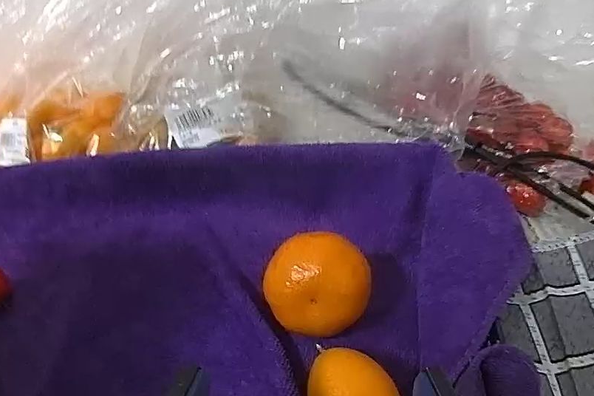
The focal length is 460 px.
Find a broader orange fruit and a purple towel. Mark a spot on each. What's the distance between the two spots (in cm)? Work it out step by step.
Broader orange fruit: pixel (317, 282), depth ~ 17.1 cm
Purple towel: pixel (132, 259), depth ~ 22.5 cm
Difference in the image plane ~ 9.6 cm
Depth difference = 22.5 - 17.1 = 5.4 cm
Distance = sqrt(difference in the image plane**2 + depth difference**2) = sqrt(9.6**2 + 5.4**2) = 11.0 cm
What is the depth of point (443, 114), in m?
0.236
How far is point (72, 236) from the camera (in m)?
0.240
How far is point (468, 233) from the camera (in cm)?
19.4
